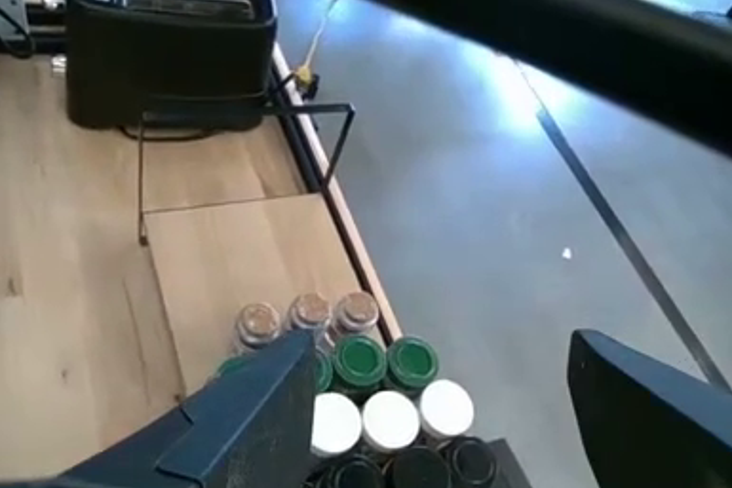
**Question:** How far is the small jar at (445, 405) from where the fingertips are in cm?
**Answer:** 39.3 cm

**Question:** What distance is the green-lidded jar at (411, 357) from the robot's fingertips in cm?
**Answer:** 39.9 cm

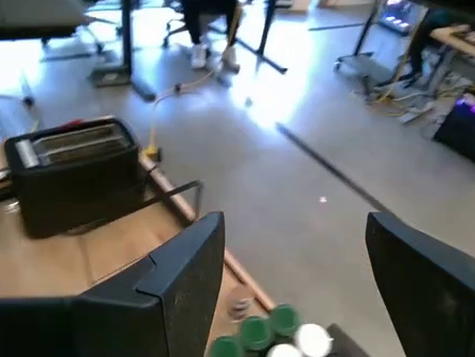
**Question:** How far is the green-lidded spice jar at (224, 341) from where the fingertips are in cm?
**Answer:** 38.1 cm

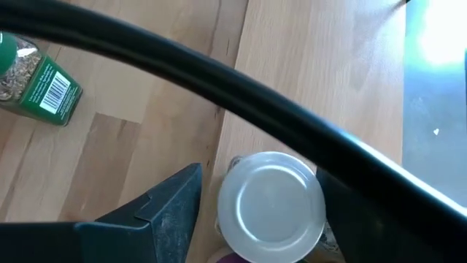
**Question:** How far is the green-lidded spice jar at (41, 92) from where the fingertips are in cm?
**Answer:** 16.7 cm

